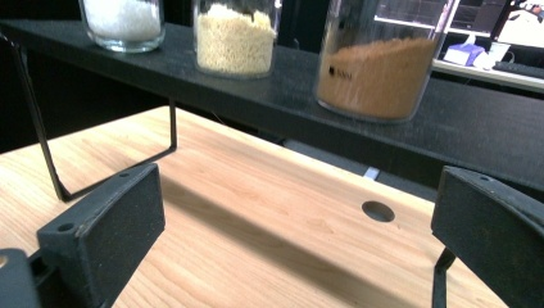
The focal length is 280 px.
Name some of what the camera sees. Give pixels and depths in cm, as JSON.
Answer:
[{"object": "yellow jar", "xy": [234, 39], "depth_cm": 17.2}, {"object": "brown jar", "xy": [375, 72], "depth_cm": 12.9}, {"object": "white jar", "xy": [123, 21], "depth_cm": 20.3}]

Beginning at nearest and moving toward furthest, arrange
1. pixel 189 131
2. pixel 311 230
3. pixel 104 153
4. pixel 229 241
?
pixel 229 241 → pixel 311 230 → pixel 104 153 → pixel 189 131

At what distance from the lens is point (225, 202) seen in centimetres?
40.6

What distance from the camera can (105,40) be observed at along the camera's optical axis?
0.210 meters

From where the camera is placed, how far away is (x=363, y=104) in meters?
0.137

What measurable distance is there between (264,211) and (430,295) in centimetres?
22.1

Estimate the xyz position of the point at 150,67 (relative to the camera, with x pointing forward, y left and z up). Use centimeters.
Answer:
(18.9, 8.2, 5.9)

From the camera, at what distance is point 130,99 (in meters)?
1.374

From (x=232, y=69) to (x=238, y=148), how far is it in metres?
0.373

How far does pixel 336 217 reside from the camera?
15.94 inches

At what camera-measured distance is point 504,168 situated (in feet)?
0.372

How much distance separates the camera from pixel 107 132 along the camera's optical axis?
546 mm

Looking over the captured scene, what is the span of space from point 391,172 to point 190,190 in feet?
1.133

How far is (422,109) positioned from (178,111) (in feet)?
1.974

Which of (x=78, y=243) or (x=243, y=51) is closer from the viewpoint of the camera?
(x=78, y=243)

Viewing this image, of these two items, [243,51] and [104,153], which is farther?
[104,153]

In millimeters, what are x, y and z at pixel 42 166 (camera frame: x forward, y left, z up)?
(430, 355, -19)

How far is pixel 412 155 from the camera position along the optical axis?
0.395ft
